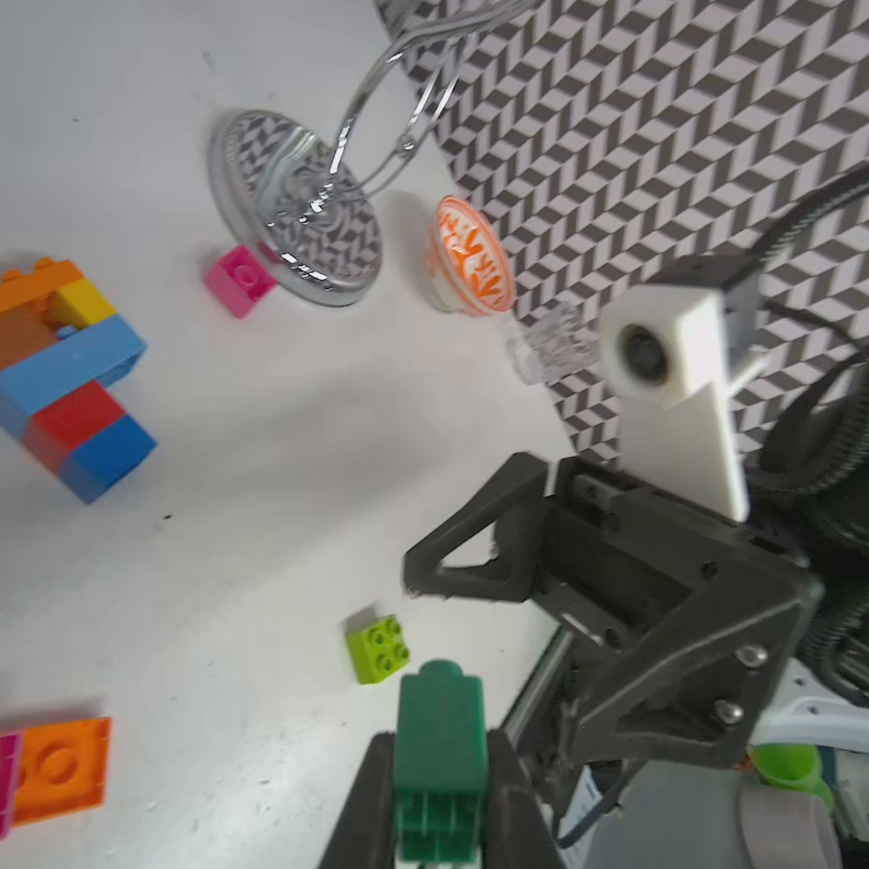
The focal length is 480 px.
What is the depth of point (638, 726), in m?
0.153
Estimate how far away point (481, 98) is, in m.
0.650
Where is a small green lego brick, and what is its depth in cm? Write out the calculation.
Pixel: (379, 649)
Edges: (352, 660), (404, 642)
Apparent size = √((404 − 352)² + (660 − 642)²) = 55 px
Actual size ≈ 3.6 cm
Depth = focal length × actual size / apparent size = 480 × 3.6 / 55 = 31.4 cm
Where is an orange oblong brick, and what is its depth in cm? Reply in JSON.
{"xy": [65, 749], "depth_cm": 19.7}
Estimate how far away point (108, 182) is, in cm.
29.4
